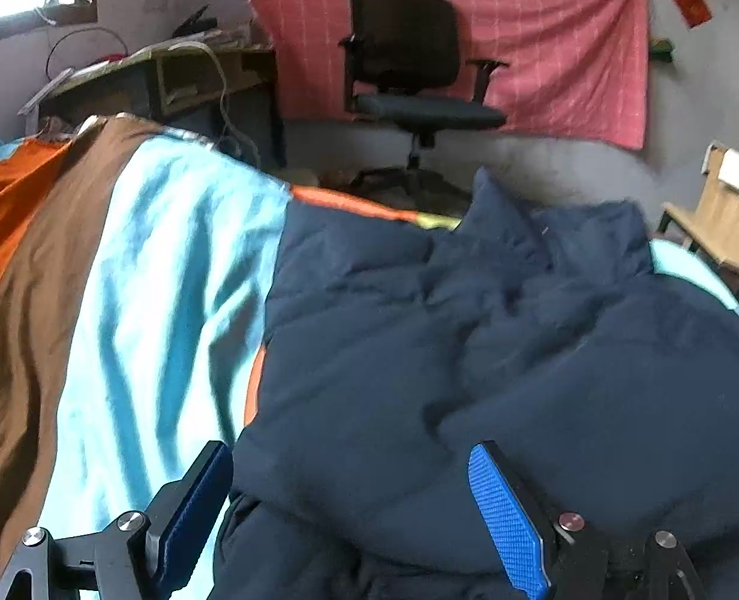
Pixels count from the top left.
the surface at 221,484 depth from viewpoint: 8.9 cm.
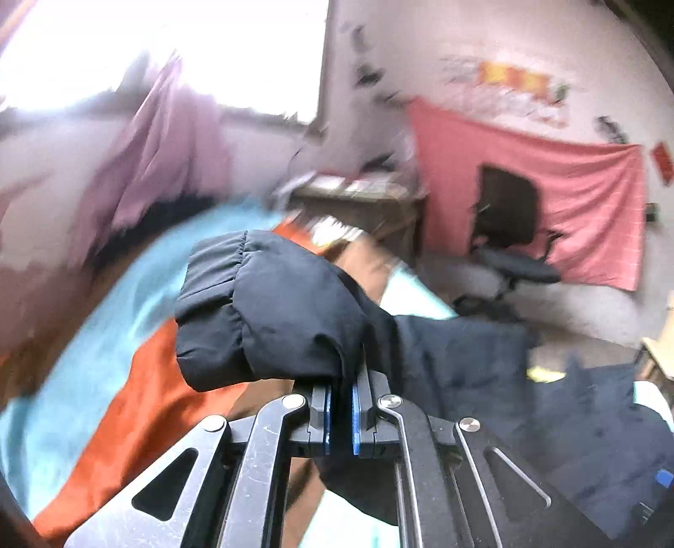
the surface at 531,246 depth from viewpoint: 130.7 cm.
